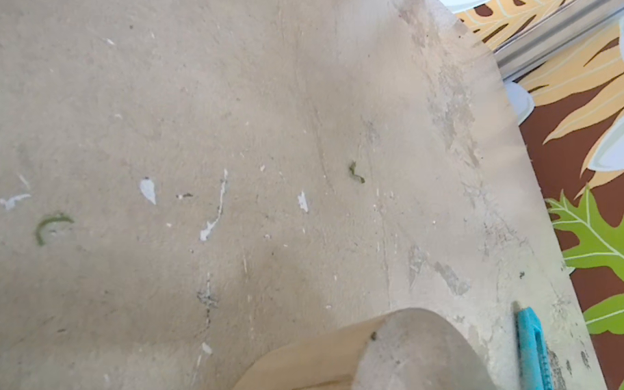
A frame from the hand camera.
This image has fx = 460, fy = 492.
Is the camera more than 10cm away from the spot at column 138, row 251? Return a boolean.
true
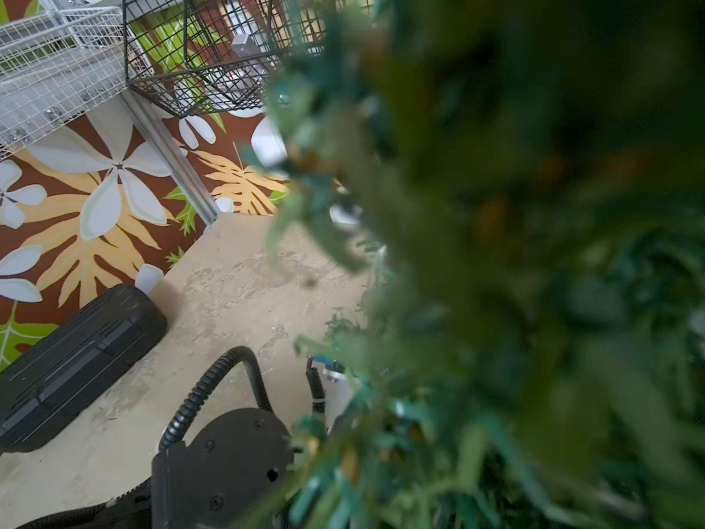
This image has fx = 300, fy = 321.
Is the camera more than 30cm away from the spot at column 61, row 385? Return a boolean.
true
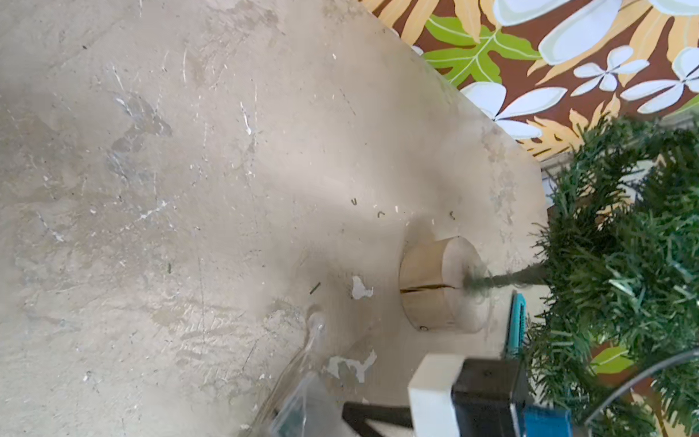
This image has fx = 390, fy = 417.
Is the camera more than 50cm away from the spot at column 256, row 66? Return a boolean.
false
